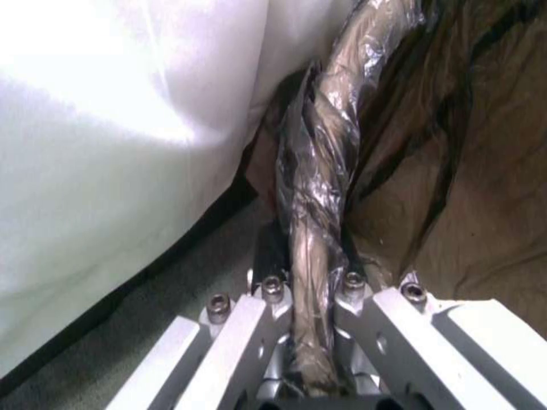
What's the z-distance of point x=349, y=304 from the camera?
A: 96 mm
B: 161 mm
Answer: A: 96 mm
